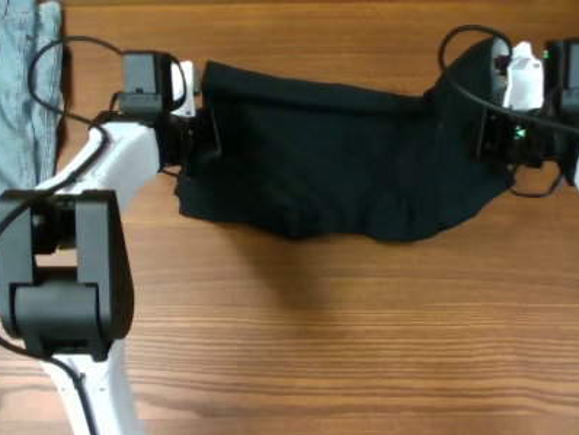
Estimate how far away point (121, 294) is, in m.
0.558
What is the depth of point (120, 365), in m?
0.621
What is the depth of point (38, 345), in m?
0.552
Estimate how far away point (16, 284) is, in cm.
54.1
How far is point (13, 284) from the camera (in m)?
0.536
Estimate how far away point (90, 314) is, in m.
0.535
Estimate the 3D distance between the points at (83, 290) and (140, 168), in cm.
18.4
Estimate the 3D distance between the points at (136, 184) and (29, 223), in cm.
15.1
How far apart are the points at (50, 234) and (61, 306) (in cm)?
7.2
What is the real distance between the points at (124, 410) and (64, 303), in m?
0.150
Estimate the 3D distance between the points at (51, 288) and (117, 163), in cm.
14.1
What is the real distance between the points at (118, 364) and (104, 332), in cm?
8.0
